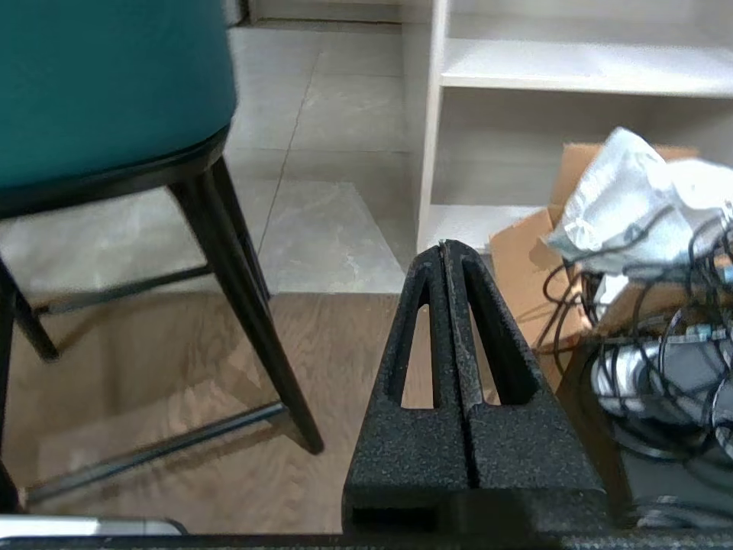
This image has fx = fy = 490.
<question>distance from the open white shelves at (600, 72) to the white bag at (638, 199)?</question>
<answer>24.1 cm</answer>
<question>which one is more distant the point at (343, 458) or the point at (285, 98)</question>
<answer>the point at (285, 98)</answer>
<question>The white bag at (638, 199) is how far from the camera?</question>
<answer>71.4 cm</answer>
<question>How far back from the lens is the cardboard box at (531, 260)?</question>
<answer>86.1 cm</answer>
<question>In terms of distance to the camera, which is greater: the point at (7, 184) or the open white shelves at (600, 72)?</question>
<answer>the open white shelves at (600, 72)</answer>
